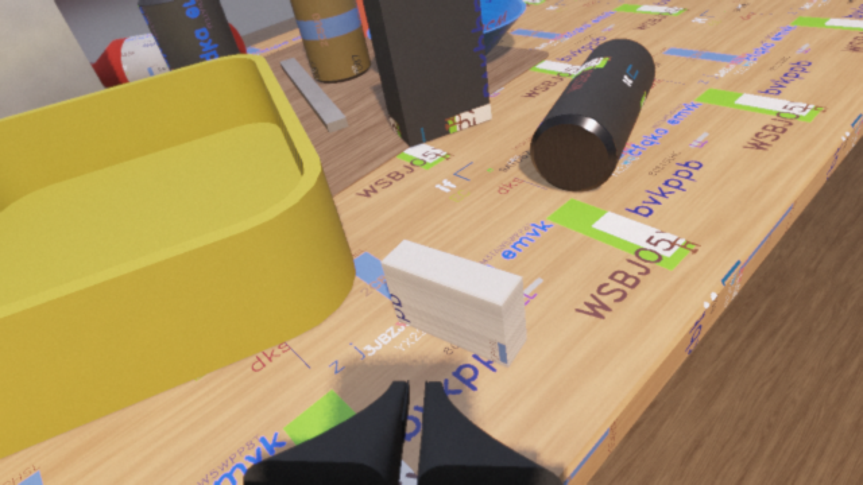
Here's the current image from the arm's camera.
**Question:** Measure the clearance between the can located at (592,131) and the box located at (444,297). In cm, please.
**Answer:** 11.5

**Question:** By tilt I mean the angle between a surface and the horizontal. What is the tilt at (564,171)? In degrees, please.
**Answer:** 90

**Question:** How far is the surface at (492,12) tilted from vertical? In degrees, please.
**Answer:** 46

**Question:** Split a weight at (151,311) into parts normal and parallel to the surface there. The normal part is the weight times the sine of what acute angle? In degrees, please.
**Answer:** 0

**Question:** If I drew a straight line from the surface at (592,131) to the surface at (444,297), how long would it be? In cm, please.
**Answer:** 13.8

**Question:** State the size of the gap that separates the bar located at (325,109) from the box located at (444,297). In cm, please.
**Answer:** 23.6

